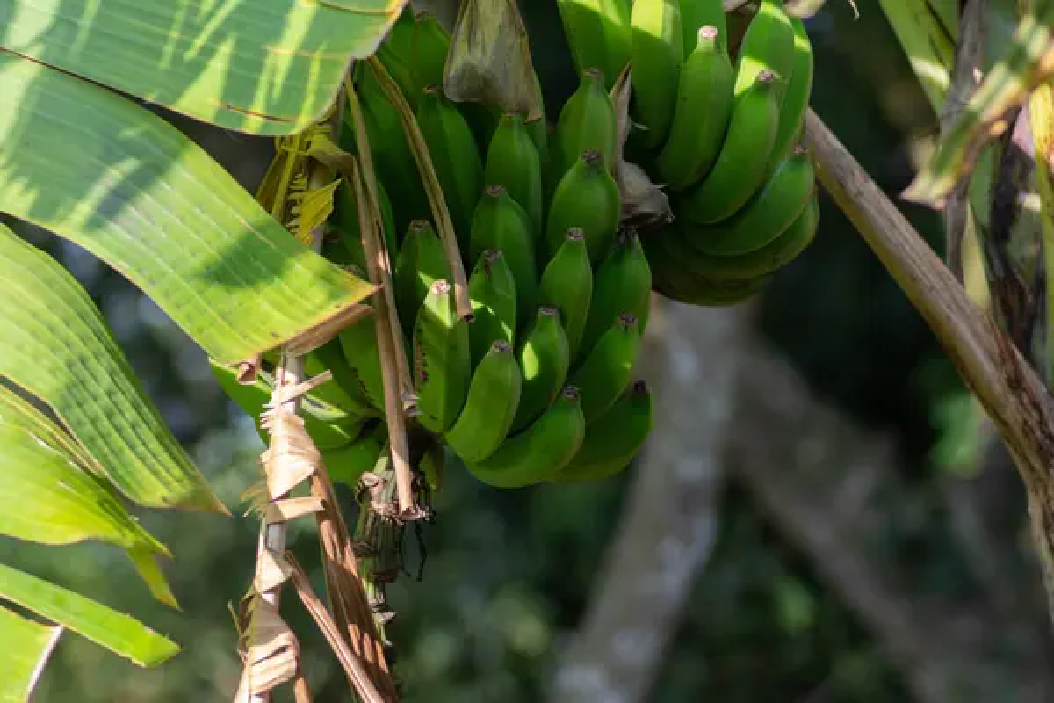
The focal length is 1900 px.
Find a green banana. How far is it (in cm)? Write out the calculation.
Position in the image: (452, 159)
Edges: (434, 86), (468, 248)
Apparent span = √((468 - 434)² + (248 - 86)²) = 166 px
True span ≈ 12.5 cm
Depth = focal length · true span / apparent span = 1900 · 12.5 / 166 = 143.1 cm
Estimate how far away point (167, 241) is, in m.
1.175
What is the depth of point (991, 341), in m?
1.673
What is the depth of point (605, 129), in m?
1.455
